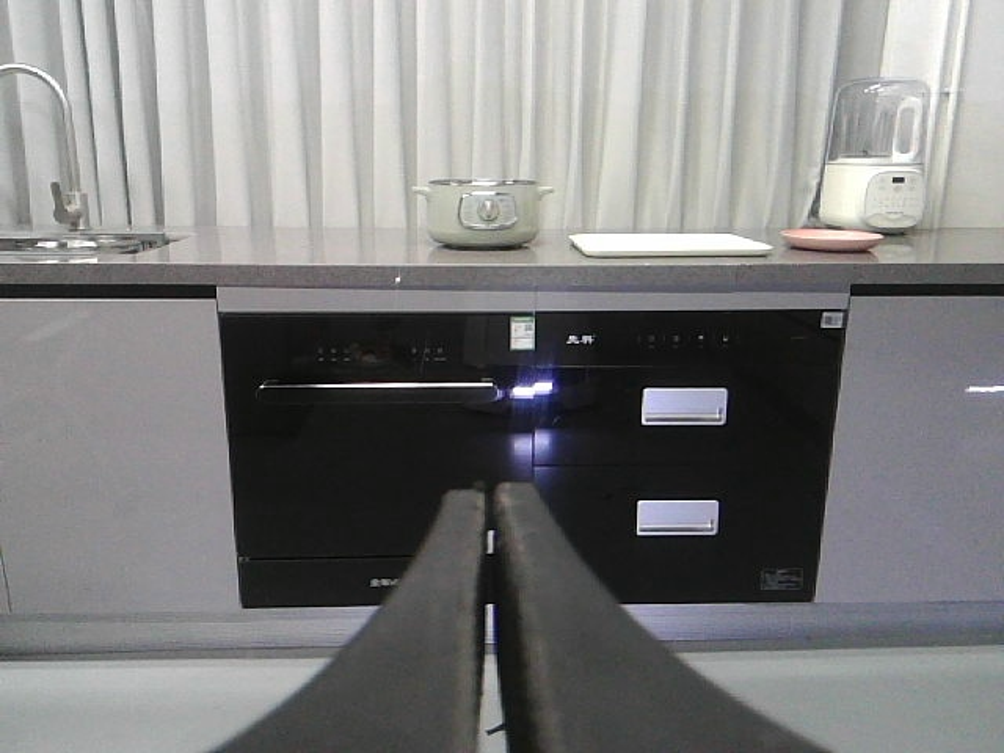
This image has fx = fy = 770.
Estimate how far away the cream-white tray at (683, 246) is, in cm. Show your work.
Actual size ≈ 39.0 cm
Edges: (571, 246), (771, 246)
Size in pixels = 771 − 571 = 200 px
Distance from the camera = focal length × actual size / size in pixels = 770 × 39.0 / 200 = 150.2 cm
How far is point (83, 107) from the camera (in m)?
1.920
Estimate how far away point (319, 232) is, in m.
1.853
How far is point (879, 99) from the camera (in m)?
1.816
